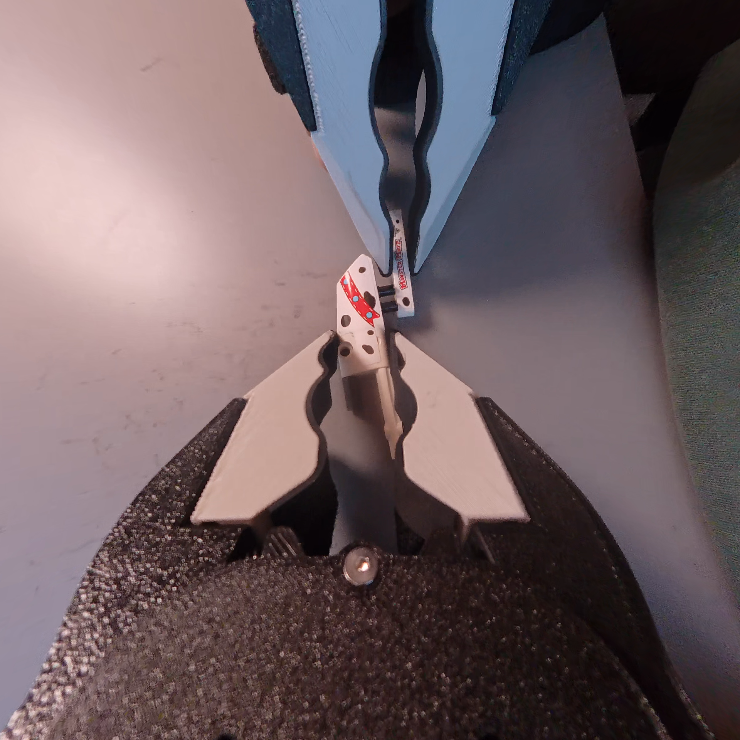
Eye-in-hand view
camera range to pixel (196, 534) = 0.060 m.
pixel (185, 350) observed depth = 0.156 m.
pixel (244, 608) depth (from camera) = 0.047 m.
